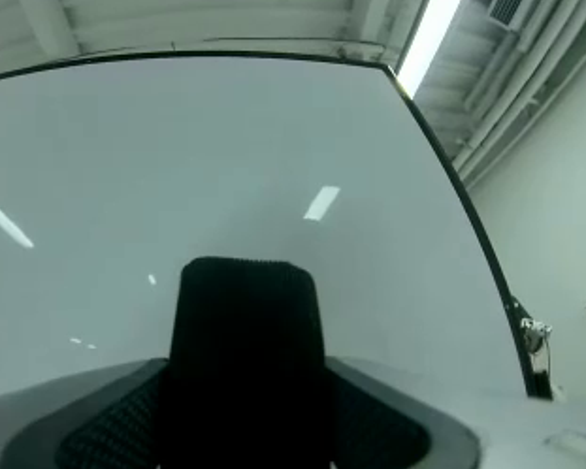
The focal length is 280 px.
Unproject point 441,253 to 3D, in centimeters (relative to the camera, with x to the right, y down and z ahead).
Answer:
(16.5, 2.1, 30.5)

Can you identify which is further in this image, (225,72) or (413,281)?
(225,72)

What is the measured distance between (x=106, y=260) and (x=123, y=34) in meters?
1.52

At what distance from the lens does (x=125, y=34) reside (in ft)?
3.58

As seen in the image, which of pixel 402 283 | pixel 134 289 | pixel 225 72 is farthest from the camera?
pixel 225 72

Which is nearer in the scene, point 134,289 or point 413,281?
point 134,289

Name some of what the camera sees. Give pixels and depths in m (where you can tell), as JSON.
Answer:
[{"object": "whiteboard", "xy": [117, 181], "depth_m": 0.253}, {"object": "eraser", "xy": [245, 445]}]

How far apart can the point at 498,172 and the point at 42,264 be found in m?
2.98

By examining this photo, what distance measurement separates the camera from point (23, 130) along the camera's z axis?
25.1 cm

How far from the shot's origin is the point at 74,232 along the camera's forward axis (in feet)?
0.71

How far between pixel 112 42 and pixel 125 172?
4.759 ft

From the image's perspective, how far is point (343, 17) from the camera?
129.5 centimetres

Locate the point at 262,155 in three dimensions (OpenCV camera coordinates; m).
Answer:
(-0.033, -0.089, 0.311)

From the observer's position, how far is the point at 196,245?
24.4 cm

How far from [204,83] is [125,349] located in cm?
34.4

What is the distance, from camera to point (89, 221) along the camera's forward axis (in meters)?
0.23

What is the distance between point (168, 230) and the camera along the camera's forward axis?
0.798 ft

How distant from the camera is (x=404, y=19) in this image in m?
1.32
